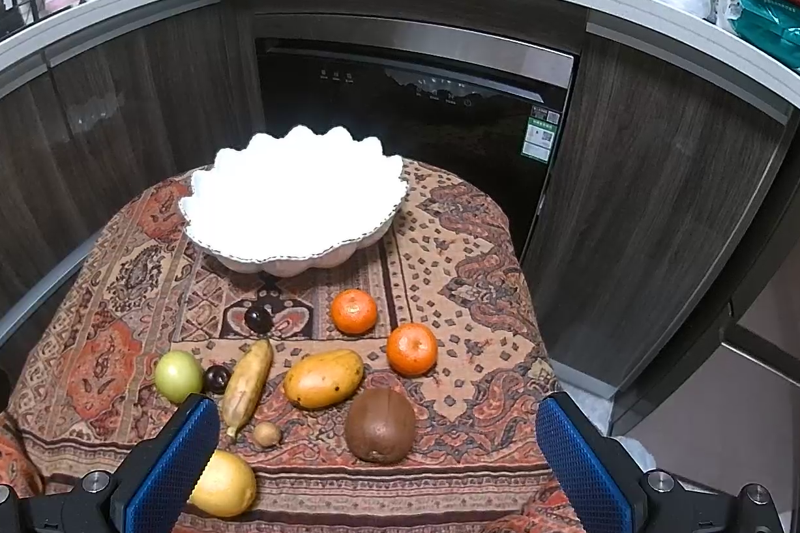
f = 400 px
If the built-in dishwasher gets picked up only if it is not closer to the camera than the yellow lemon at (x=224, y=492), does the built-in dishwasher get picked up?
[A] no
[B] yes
B
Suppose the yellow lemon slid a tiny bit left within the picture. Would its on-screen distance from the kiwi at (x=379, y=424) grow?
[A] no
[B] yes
B
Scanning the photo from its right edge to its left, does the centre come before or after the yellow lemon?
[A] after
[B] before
B
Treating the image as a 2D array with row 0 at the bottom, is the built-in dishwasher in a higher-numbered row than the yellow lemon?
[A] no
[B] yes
B
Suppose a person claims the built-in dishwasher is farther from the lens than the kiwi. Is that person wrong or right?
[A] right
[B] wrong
A
